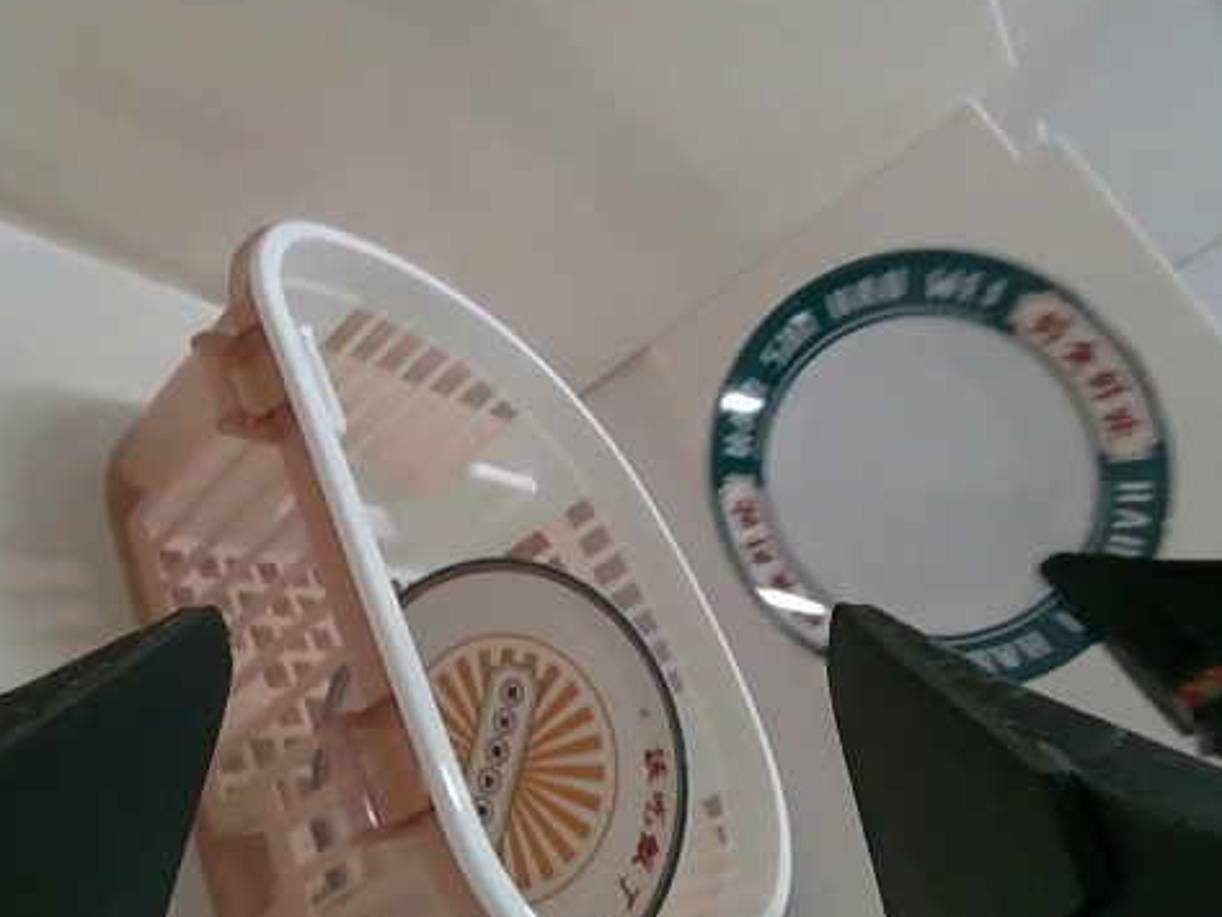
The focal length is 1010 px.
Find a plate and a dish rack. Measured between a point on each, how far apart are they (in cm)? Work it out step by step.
Plate: at (933, 424), depth ≈ 45.6 cm
Dish rack: at (251, 512), depth ≈ 42.9 cm
Gap across the image ≈ 30.2 cm
Depth gap = 45.6 − 42.9 = 2.7 cm
Straight-line distance = √(gap across the image² + depth gap²) = √(30.2² + 2.7²) = 30.3 cm
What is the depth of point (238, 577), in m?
0.43
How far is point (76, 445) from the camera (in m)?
0.53
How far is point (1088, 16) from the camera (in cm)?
85.5
